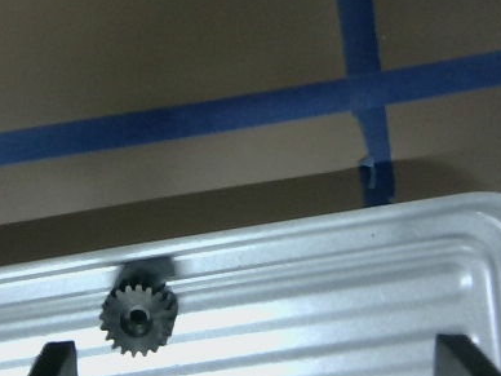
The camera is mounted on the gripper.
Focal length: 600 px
Does the gear have a width larger than 2 inches? Reply YES or NO.
=> NO.
